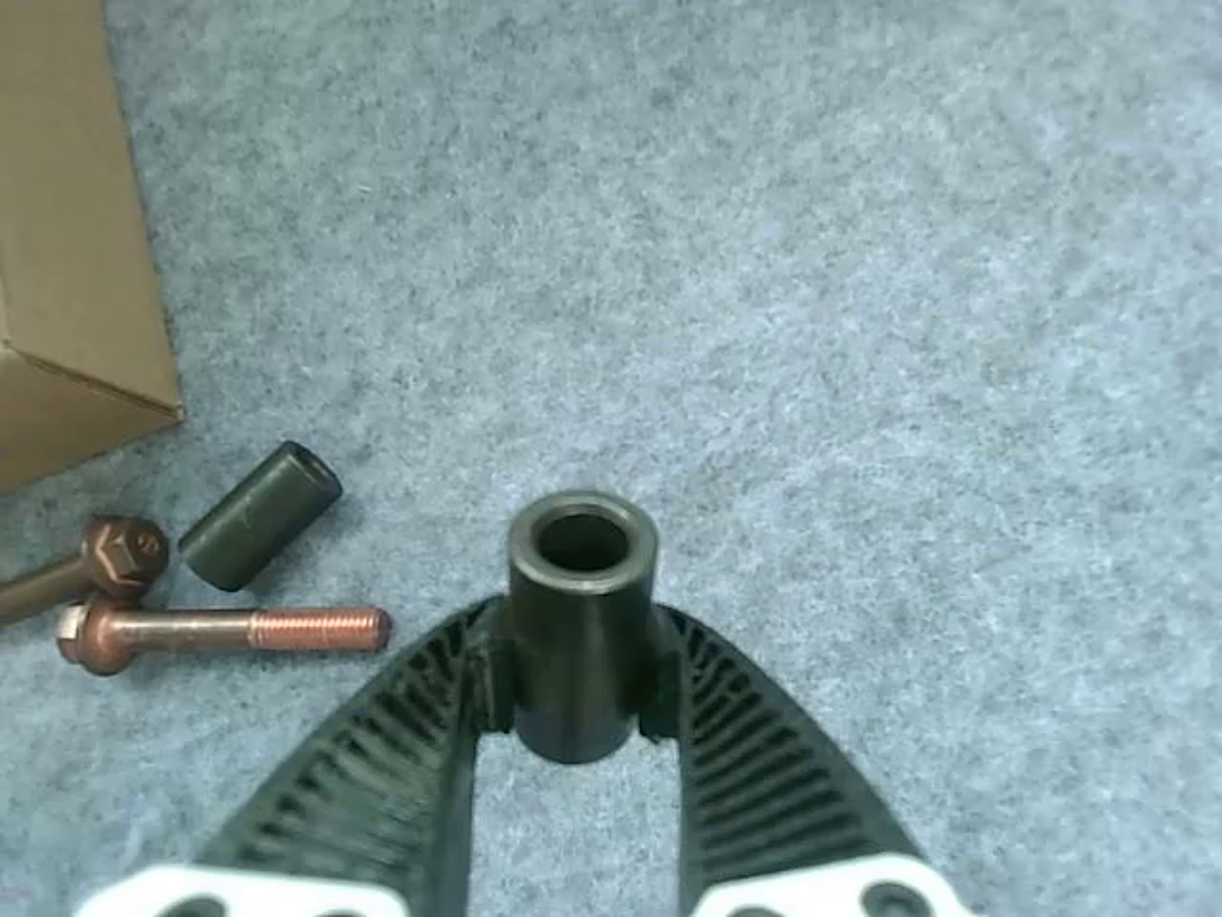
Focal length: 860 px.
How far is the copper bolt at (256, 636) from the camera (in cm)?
19.8
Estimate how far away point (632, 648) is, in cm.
11.1
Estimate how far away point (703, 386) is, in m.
0.200
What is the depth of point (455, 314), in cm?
21.4
